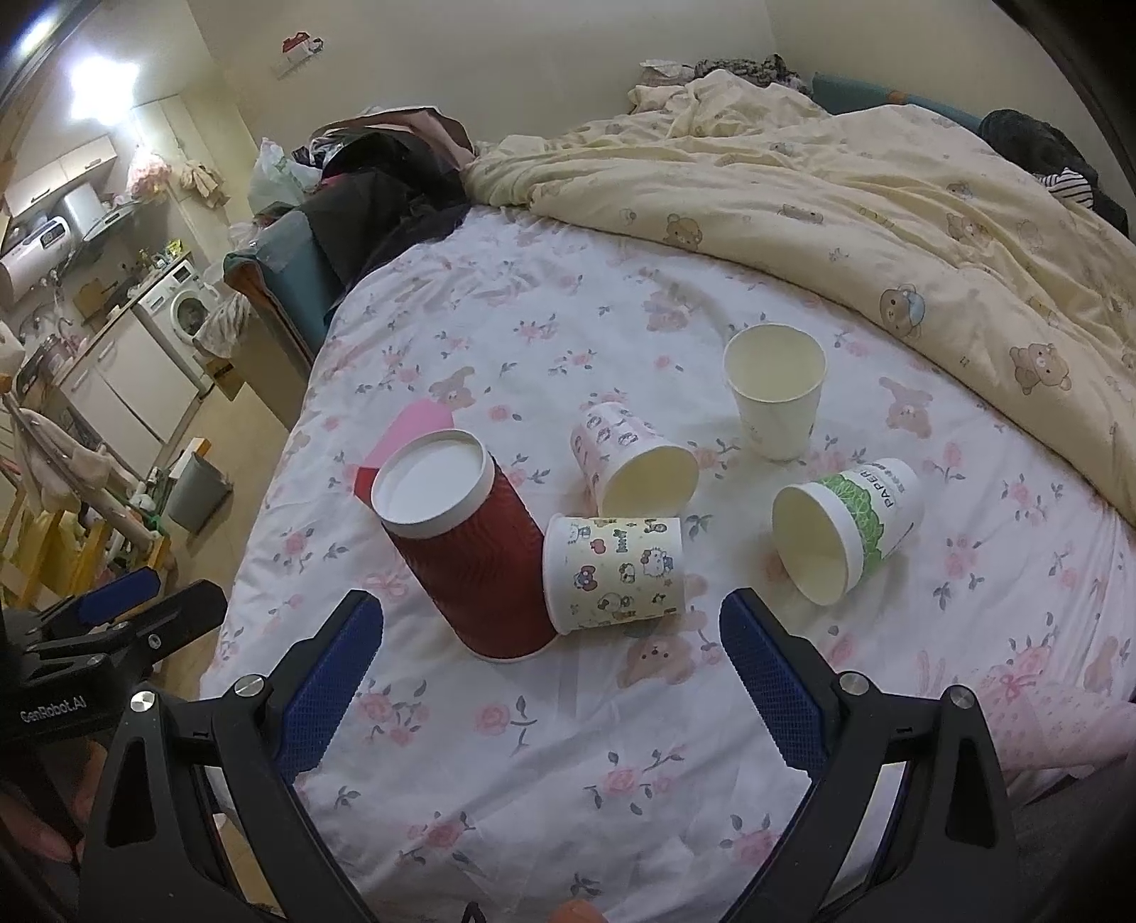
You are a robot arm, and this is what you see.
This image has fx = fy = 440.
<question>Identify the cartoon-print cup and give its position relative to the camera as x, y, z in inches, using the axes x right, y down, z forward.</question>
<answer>(1.3, 2.0, 8.4)</answer>
